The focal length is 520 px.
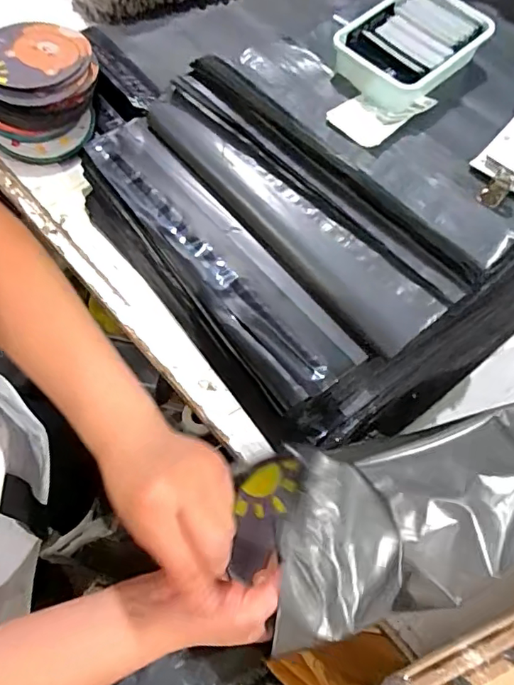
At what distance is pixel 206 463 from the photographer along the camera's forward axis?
32.6 centimetres

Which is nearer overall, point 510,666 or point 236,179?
point 510,666

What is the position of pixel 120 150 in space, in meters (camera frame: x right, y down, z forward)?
(-0.164, -0.226, 0.615)

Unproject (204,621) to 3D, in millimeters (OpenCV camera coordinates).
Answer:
(-37, 194, 350)

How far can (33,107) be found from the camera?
0.63 m

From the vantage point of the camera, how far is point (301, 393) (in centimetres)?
49.9

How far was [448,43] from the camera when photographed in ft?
2.17

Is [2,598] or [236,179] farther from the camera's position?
[236,179]

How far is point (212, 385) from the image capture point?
1.787ft

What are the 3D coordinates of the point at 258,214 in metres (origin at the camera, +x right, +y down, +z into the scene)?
(-0.002, -0.138, 0.574)

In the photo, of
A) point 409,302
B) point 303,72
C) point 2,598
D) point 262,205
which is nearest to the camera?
point 2,598

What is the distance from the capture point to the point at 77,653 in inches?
12.94

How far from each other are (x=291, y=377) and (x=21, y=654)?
316mm

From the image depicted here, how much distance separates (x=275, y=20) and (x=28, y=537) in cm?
76.2

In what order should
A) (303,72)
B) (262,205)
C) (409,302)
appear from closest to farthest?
(409,302) → (262,205) → (303,72)

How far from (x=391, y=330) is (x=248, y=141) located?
0.843ft

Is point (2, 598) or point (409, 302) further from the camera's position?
point (409, 302)

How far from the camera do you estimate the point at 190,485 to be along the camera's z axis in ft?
0.99

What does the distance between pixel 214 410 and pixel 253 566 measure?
18.5 cm

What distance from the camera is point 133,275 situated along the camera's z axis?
1.942 feet

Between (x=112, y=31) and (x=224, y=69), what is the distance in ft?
0.80

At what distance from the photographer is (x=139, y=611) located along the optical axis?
349 millimetres

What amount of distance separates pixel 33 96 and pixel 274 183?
308mm
